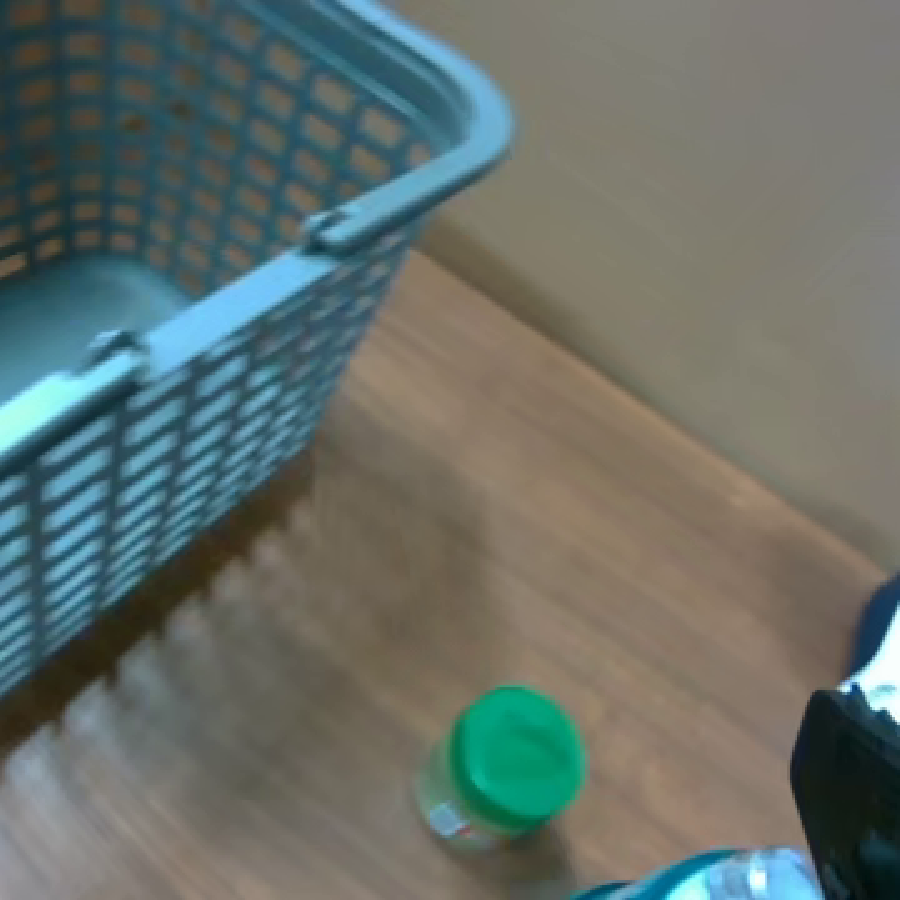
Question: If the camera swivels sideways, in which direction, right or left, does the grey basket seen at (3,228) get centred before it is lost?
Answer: Left.

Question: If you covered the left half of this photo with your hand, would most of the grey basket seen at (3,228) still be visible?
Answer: No.

